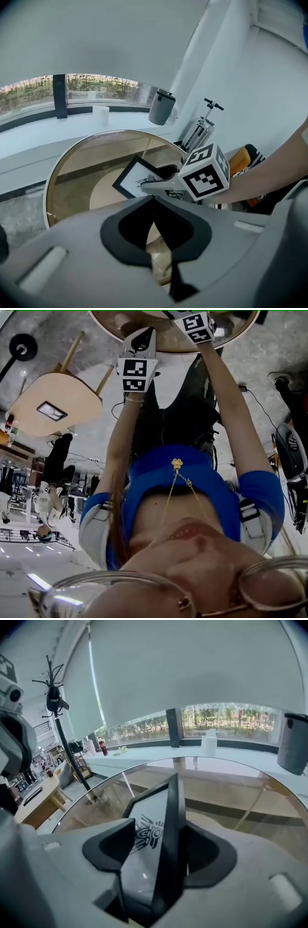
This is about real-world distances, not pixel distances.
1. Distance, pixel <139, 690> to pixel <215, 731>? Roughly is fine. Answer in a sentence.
In the real scene, pixel <139, 690> and pixel <215, 731> are separated by 742 millimetres, point to point.
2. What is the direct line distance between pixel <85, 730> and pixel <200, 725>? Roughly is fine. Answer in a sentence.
The direct distance between pixel <85, 730> and pixel <200, 725> works out to 2050 millimetres.
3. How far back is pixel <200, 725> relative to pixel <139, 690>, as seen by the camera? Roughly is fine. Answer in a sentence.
Behind pixel <139, 690>, at a greater camera distance, sits pixel <200, 725>, by 118 millimetres.
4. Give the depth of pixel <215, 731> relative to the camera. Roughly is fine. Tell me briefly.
The distance from the camera to pixel <215, 731> is 663 millimetres.
